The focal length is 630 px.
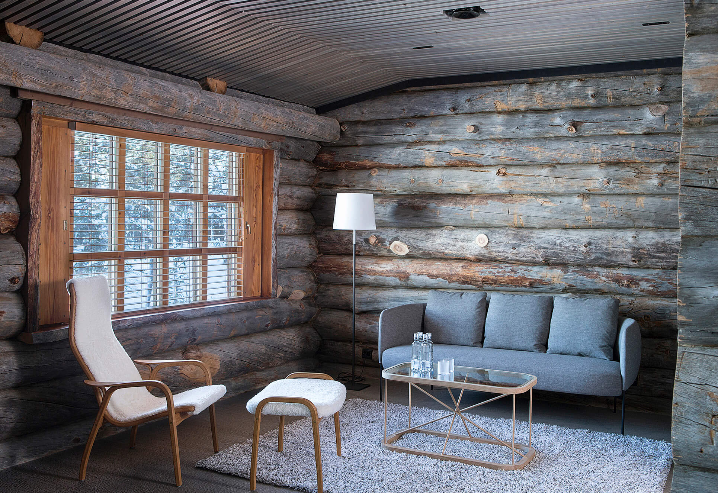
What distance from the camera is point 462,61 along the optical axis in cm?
544

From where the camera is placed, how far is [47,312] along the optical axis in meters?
4.41

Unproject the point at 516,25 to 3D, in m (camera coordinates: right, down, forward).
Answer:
(1.12, -1.56, 4.44)

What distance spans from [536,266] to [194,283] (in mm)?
3152

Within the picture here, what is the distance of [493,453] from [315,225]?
136 inches

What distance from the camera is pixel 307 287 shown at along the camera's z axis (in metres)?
6.76

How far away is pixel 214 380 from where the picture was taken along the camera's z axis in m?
5.55

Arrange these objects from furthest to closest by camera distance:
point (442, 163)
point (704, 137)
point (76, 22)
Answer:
point (442, 163) → point (76, 22) → point (704, 137)

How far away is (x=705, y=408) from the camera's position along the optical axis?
1989 mm

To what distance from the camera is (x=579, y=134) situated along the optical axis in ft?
18.5

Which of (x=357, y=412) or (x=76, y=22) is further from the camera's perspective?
(x=357, y=412)

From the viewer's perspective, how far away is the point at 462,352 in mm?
5308

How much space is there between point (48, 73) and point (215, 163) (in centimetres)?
200

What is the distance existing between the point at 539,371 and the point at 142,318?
10.2 ft

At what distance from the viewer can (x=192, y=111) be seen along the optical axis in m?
4.98

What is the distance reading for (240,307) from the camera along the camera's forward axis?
580 cm

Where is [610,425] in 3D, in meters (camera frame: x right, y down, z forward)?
(2.00, 1.42, 4.98)

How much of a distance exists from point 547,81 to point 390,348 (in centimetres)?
281

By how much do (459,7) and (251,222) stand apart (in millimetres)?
3060

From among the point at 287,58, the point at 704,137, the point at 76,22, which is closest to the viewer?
the point at 704,137

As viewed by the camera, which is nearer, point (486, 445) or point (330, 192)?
point (486, 445)

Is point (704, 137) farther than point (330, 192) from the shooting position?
No

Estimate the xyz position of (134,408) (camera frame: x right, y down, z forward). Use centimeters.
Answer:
(-146, 106, 410)
